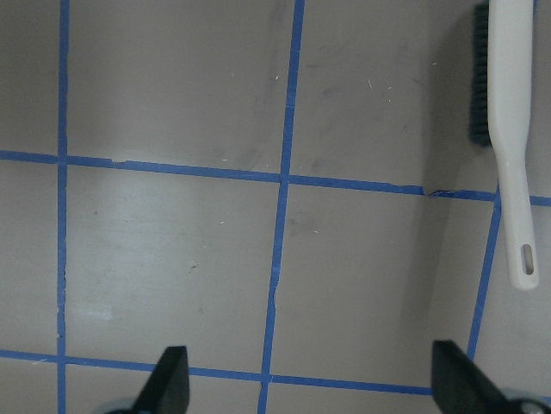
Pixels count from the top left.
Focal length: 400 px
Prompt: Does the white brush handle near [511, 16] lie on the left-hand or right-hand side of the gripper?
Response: right

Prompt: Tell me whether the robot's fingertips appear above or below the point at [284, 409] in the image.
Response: above

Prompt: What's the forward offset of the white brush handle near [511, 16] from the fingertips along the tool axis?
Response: 0.219 m

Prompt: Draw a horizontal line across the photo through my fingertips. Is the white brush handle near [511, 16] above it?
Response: yes

